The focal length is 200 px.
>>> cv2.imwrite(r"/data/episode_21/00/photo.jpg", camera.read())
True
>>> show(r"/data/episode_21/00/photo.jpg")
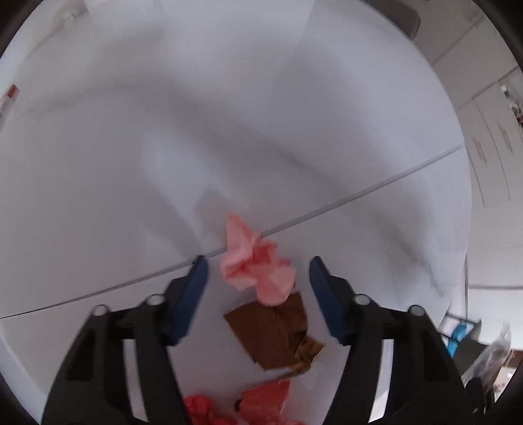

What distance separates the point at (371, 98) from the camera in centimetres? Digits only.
17.8
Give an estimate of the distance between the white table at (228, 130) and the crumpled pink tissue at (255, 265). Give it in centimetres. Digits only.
10.1
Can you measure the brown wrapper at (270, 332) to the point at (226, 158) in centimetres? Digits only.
12.4
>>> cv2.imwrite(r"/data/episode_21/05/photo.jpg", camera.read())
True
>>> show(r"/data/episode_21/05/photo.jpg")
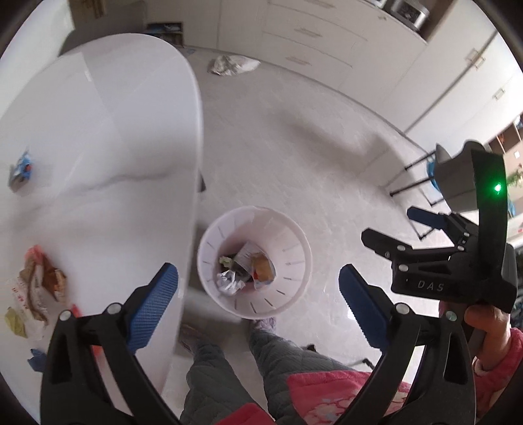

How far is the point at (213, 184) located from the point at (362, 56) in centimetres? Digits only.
144.9
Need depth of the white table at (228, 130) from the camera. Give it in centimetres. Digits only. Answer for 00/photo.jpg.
14.5
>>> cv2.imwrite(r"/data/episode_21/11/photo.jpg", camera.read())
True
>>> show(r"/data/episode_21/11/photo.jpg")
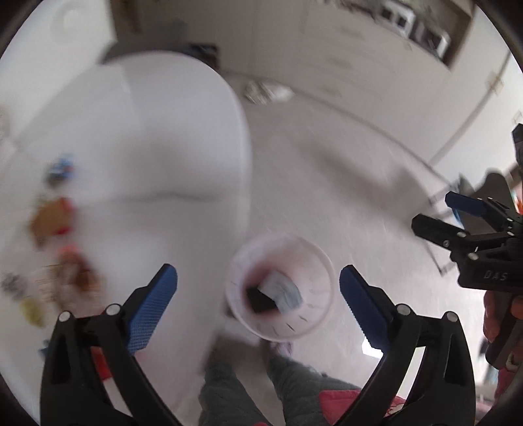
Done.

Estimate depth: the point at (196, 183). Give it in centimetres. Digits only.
25.7
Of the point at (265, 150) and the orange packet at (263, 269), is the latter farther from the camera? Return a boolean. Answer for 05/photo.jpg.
false
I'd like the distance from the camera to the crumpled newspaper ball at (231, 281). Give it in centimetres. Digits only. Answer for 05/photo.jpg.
49.8
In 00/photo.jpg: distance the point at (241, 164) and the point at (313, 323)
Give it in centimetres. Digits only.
13.1
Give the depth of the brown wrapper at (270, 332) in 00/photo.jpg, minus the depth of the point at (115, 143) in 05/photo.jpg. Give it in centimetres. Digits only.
-9.5
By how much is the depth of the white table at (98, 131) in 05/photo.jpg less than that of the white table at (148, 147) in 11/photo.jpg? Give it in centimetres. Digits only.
7.1
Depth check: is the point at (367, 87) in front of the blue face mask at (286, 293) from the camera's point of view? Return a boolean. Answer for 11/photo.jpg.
false
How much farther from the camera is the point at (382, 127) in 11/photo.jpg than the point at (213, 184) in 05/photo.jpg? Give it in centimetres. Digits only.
42.6
